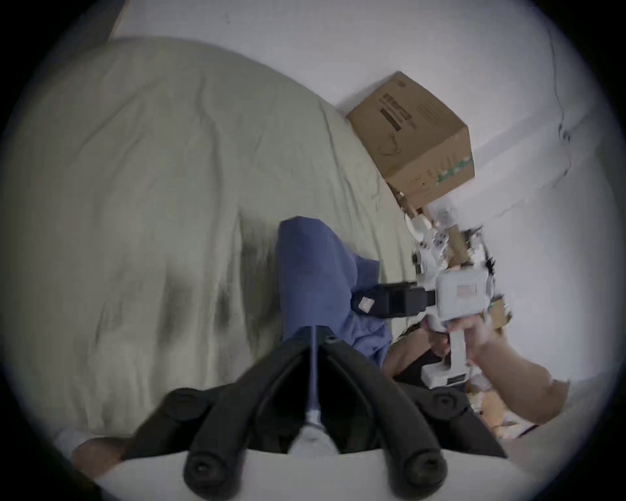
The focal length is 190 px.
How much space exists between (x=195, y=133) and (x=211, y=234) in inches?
6.52

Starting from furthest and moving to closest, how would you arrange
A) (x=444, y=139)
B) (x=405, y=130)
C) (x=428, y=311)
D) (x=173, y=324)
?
(x=405, y=130), (x=444, y=139), (x=428, y=311), (x=173, y=324)

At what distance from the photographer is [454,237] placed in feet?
4.57

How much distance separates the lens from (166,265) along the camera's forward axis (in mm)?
126

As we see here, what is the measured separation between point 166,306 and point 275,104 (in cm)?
52.2

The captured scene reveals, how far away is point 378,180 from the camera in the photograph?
0.69m

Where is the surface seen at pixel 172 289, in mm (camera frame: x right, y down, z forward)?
(-117, 32, 123)

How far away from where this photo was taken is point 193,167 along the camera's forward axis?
17.7 centimetres

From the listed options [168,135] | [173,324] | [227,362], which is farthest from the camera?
[168,135]

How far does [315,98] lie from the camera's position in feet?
2.41

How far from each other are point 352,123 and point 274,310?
47.12 inches

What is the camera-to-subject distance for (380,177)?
761 millimetres

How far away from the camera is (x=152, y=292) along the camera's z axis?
11.0cm

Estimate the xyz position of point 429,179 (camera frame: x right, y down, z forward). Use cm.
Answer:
(62.9, -38.9, 83.1)

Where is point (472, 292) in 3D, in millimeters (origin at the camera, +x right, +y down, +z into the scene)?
(226, 58, 196)

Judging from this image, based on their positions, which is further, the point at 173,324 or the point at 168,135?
the point at 168,135

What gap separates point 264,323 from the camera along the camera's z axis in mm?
175

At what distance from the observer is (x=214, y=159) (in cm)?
20.2

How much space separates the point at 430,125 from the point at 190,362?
106.7 centimetres

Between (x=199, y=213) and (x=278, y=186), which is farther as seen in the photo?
(x=278, y=186)

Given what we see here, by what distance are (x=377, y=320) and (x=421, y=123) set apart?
0.92 meters

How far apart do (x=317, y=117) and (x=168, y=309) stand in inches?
27.73

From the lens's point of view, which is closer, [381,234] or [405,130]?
[381,234]
